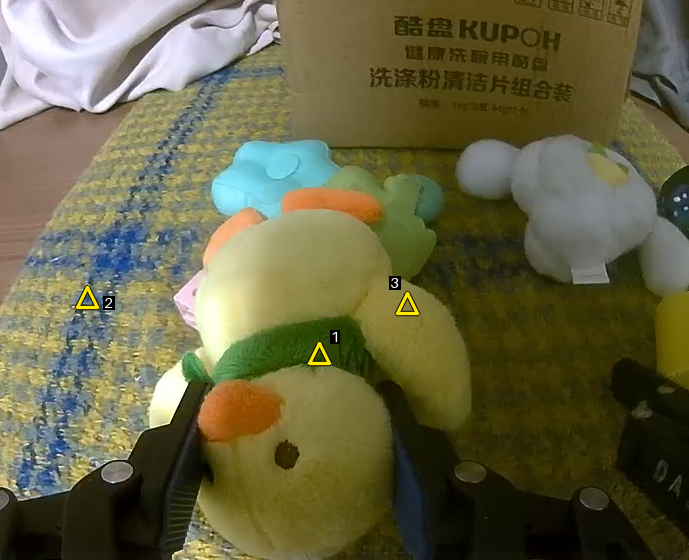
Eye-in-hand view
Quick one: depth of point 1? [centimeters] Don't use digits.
Ten centimetres.

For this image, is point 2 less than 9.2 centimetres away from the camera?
Nope.

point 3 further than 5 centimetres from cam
Yep.

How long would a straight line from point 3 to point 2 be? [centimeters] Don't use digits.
Eighteen centimetres.

